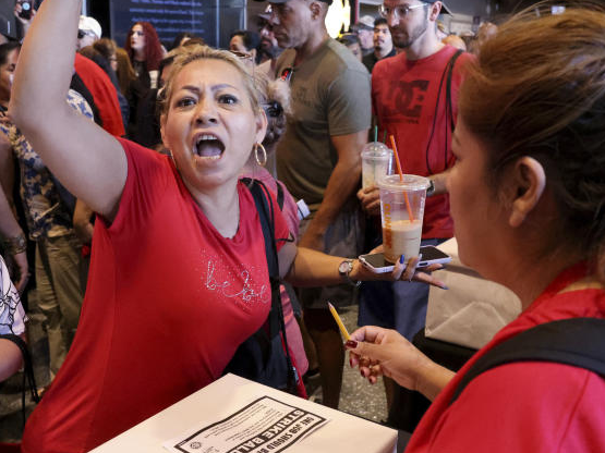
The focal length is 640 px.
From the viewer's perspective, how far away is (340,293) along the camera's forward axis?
11.4ft

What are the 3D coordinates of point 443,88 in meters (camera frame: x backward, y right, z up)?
(-2.90, 0.63, 0.62)

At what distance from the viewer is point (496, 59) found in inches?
33.1

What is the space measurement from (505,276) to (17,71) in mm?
950

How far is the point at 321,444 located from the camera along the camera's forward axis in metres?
1.08

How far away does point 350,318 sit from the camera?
4.13 meters

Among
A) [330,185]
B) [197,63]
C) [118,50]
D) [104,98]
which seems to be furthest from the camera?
[118,50]

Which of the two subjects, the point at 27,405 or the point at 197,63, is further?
the point at 27,405

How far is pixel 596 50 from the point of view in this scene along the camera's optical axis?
0.77 m

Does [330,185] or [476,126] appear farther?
[330,185]

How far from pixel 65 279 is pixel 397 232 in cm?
200

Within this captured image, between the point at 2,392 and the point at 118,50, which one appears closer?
the point at 2,392

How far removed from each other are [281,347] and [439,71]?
1808 millimetres

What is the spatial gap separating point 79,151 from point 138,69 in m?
4.86

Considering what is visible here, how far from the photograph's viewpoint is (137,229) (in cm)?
142

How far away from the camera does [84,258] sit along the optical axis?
3010 mm

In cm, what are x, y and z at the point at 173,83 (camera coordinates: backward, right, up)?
(-170, -34, 38)

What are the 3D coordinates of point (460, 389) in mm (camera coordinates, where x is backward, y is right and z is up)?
(-744, 181, -187)

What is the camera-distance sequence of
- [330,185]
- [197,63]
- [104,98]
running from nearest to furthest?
[197,63] < [330,185] < [104,98]

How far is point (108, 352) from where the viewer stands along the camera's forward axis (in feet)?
4.73

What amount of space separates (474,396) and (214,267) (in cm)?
90

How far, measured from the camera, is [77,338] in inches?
59.2

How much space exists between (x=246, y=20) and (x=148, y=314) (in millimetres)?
7164
